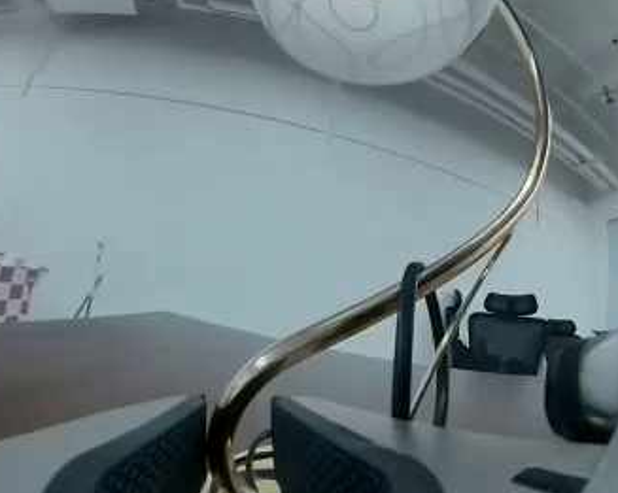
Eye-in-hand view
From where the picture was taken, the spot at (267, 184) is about 77.5in away.
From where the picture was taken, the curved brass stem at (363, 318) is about 4.0in away.
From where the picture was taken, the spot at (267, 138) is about 79.0in away.
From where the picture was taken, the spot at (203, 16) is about 78.1in away.
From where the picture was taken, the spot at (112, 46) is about 68.0in away.
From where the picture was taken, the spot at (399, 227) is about 88.0in away.
